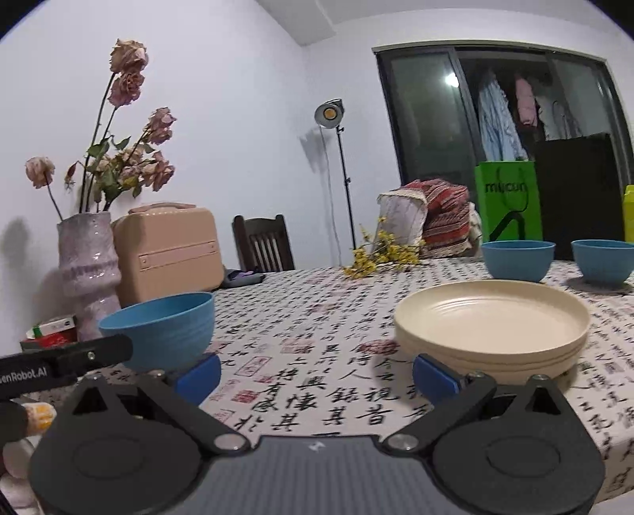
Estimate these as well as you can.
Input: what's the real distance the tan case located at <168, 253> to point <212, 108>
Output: 82.5 cm
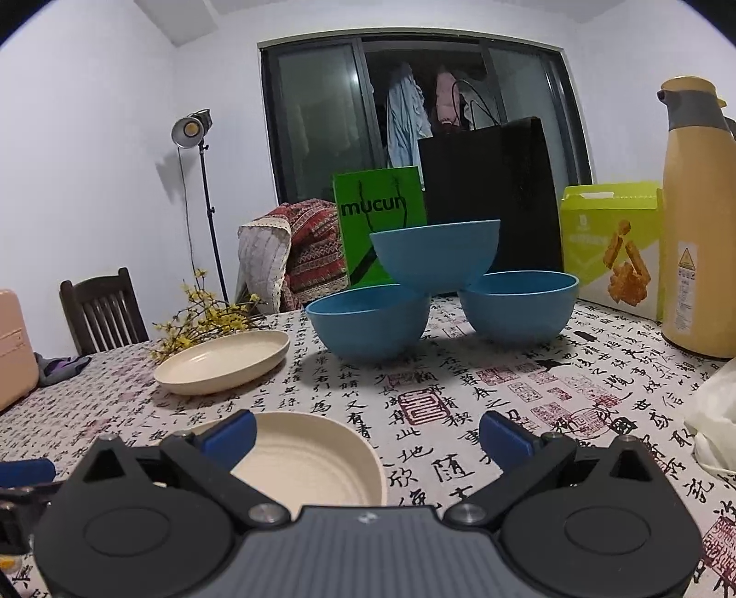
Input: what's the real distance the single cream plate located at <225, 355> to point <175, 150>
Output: 200.4 cm
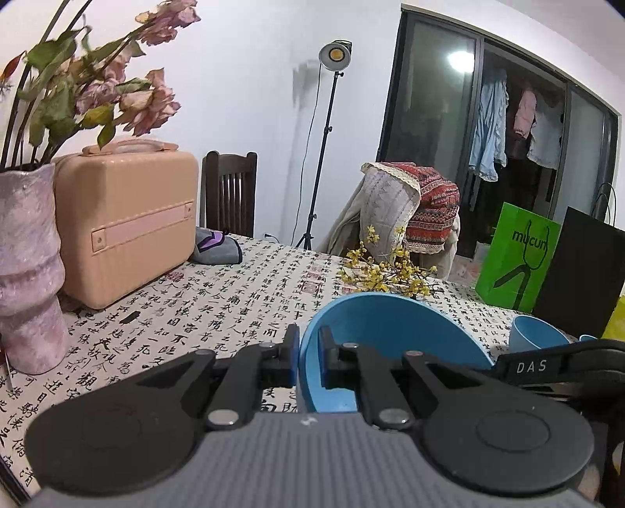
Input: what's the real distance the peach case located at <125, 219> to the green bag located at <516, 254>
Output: 88.3 cm
